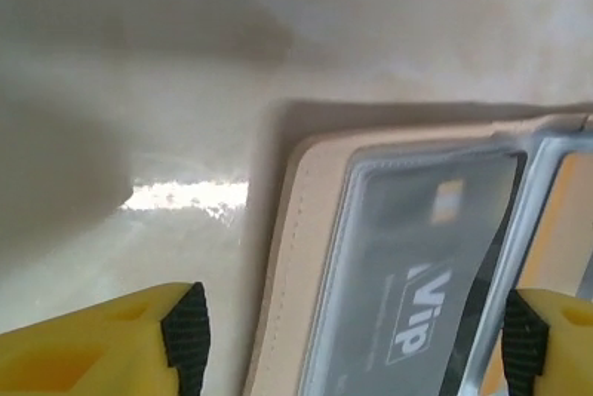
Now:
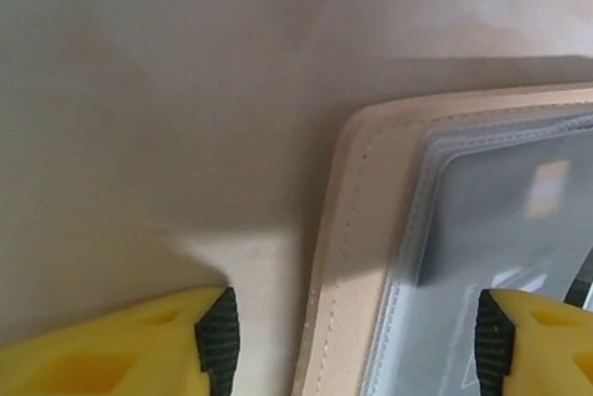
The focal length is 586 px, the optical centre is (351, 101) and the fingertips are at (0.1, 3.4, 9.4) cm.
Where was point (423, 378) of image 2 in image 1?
[354, 353]
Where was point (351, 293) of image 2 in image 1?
[298, 278]
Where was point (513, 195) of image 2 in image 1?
[421, 205]
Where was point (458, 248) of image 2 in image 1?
[379, 246]
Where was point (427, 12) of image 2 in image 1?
[356, 69]
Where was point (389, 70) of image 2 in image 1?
[327, 110]
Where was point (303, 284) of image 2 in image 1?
[260, 270]
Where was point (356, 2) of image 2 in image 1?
[304, 62]
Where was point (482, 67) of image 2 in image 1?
[398, 109]
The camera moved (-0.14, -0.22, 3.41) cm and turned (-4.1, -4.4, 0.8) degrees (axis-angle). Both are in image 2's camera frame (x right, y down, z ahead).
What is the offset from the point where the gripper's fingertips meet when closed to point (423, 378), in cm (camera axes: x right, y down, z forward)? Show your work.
In image 1: (354, 353)
Lens distortion: small
Without the rotation = (354, 353) rotated by (4.1, 4.4, -0.8) degrees = (402, 305)
Parallax in y = 305 − 378 = -73 px
Pixels from centre = 305 − 101 = 204 px
Depth = (focal length × move down − pixels from centre × move ahead) / parallax = (586 × (-0.22) − 204 × 3.41) / (-73) = (-128.92 − 695.64) / (-73) = -824.56 / (-73) = 11.3 cm
Right of the camera = (x − centre x) × depth / focal length = (423 − 351) × 11.3 / 586 = 1.4 cm
Down from the camera = (y − centre y) × depth / focal length = (378 − 101) × 11.3 / 586 = 5.3 cm
Offset = (right, down, depth) − fingertips = (1.4, 5.3, 11.3) − (0.1, 3.4, 9.4) = (1.3, 1.9, 1.9) cm
Between the fingers? no
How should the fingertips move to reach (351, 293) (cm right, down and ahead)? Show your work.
In image 1: (298, 278)
Lens distortion: small
Without the rotation = (298, 278) rotated by (4.1, 4.4, -0.8) degrees = (346, 233)
Parallax in y = 233 − 293 = -60 px
Pixels from centre = 233 − 101 = 132 px
Depth = (focal length × move down − pixels from centre × move ahead) / parallax = (586 × (-0.22) − 132 × 3.41) / (-60) = (-128.92 − 450.12) / (-60) = -579.04 / (-60) = 9.7 cm
Right of the camera = (x − centre x) × depth / focal length = (351 − 351) × 9.7 / 586 = 0.0 cm
Down from the camera = (y − centre y) × depth / focal length = (293 − 101) × 9.7 / 586 = 3.2 cm
Offset = (right, down, depth) − fingertips = (0.0, 3.2, 9.7) − (0.1, 3.4, 9.4) = (-0.1, -0.2, 0.3) cm
Between the fingers? yes
